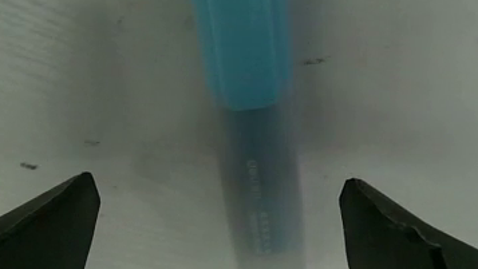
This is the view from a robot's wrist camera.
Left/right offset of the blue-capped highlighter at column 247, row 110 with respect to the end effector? Right by 0.8 cm
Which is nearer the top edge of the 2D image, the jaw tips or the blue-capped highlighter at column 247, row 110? The blue-capped highlighter at column 247, row 110
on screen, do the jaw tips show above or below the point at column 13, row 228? Above
